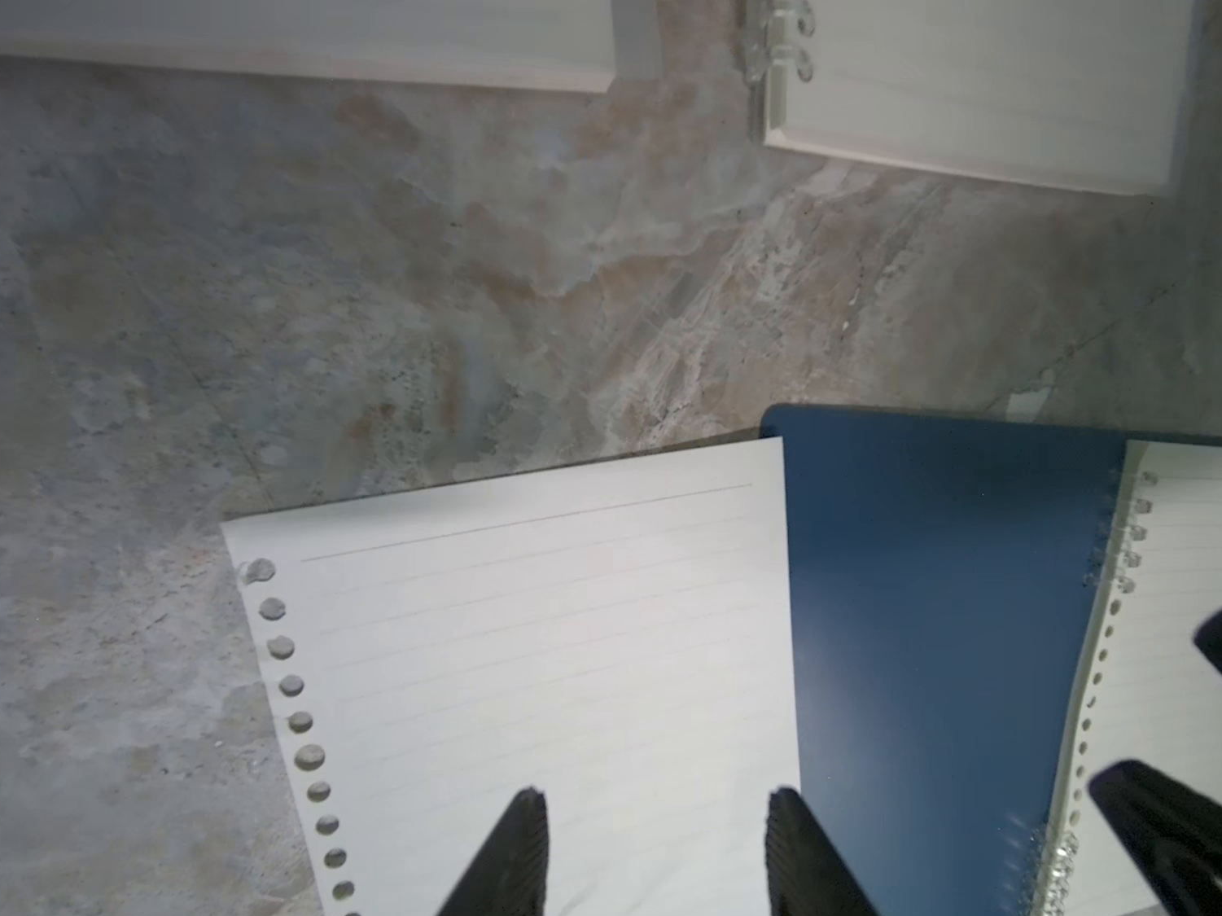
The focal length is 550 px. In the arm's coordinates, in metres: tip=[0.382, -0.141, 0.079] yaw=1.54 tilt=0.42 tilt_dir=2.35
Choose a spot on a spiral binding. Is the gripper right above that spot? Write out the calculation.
Spiral binding: pixel (1118, 558)
Where the gripper would land: (586, 639)
Offset right in the picture: about 0.214 m
Offset up in the picture: about 0.005 m
Picture right, in the arm's axes = (cos(yaw), sin(yaw)) = (cos(1.54), sin(1.54)) = (0.031, 1.000)
Picture up, in the arm's axes = (-sin(yaw), cos(yaw)) = (-1.000, 0.031)
Move = offset right * picture right + offset up * picture up = 0.214 * (0.031, 1.000) + 0.005 * (-1.000, 0.031) = (0.002, 0.214) m
Target = tip + move = (0.382, -0.141) + (0.002, 0.214) = (0.384, 0.073) m
Length of the move = sqrt(0.002^2 + 0.214^2) = 0.214 m
Lined up (within 0.02 m)? 0.214 >= 0.02, so no
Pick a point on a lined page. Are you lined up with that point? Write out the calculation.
Lined page: pixel (537, 628)
Where the gripper would land: (586, 639)
Offset right in the picture: about -0.014 m
Offset up in the picture: about 0.005 m
Picture right, in the arm's axes = (cos(yaw), sin(yaw)) = (cos(1.54), sin(1.54)) = (0.031, 1.000)
Picture up, in the arm's axes = (-sin(yaw), cos(yaw)) = (-1.000, 0.031)
Move = offset right * picture right + offset up * picture up = -0.014 * (0.031, 1.000) + 0.005 * (-1.000, 0.031) = (-0.005, -0.014) m
Target = tip + move = (0.382, -0.141) + (-0.005, -0.014) = (0.377, -0.155) m
Length of the move = sqrt((-0.005)^2 + (-0.014)^2) = 0.015 m
Lined up (within 0.02 m)? 0.015 < 0.02, so yes
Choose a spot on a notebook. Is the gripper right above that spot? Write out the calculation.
Notebook: pixel (999, 89)
Where the gripper would land: (586, 639)
Offset right in the picture: about 0.125 m
Offset up in the picture: about 0.148 m
Picture right, in the arm's axes = (cos(yaw), sin(yaw)) = (cos(1.54), sin(1.54)) = (0.031, 1.000)
Picture up, in the arm's axes = (-sin(yaw), cos(yaw)) = (-1.000, 0.031)
Move = offset right * picture right + offset up * picture up = 0.125 * (0.031, 1.000) + 0.148 * (-1.000, 0.031) = (-0.144, 0.130) m
Target = tip + move = (0.382, -0.141) + (-0.144, 0.130) = (0.238, -0.011) m
Length of the move = sqrt((-0.144)^2 + 0.130^2) = 0.194 m
Lined up (within 0.02 m)? 0.194 >= 0.02, so no
